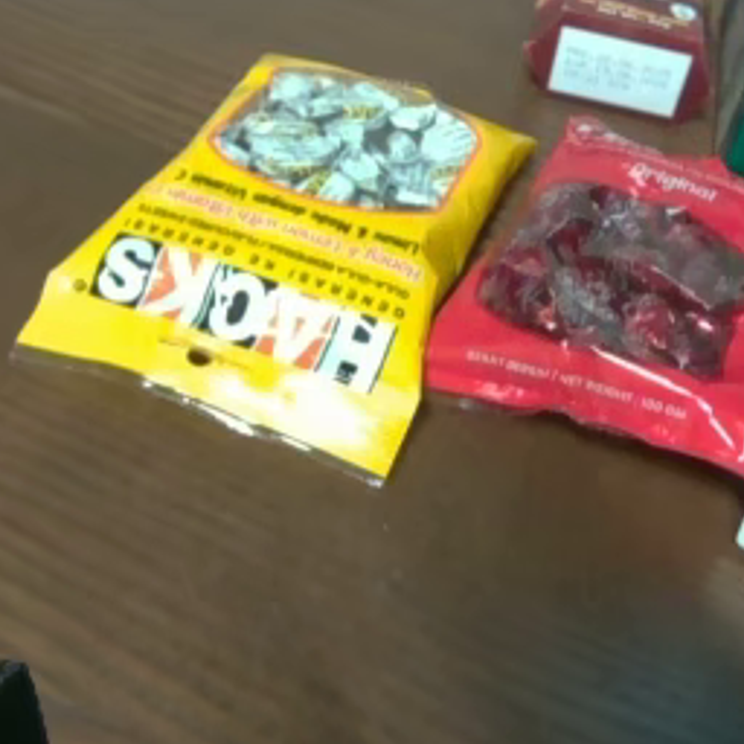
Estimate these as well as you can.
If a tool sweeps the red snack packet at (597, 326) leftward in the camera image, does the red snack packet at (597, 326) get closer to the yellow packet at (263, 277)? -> yes
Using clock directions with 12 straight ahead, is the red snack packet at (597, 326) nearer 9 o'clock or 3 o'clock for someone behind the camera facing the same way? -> 3 o'clock
